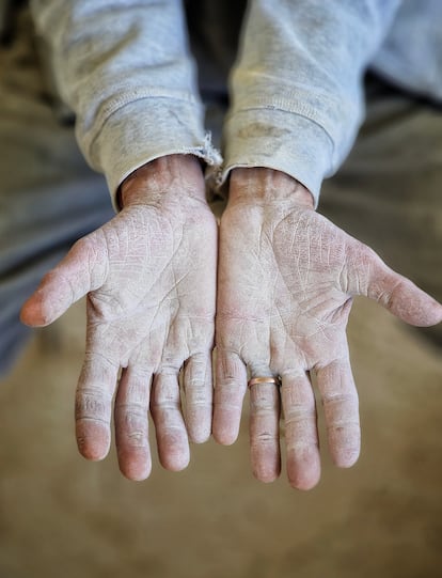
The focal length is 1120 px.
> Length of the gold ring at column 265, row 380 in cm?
2.1
